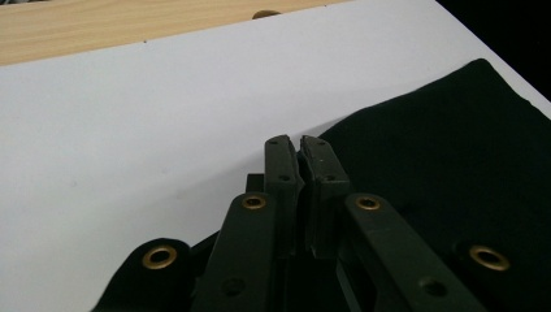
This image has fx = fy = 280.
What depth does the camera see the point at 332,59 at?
0.283 m.

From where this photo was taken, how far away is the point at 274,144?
0.119 m.

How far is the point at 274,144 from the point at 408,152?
0.157 m.

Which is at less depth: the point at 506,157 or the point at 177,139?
The point at 177,139.

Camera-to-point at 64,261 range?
0.152 m.

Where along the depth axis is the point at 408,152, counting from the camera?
0.231 m.

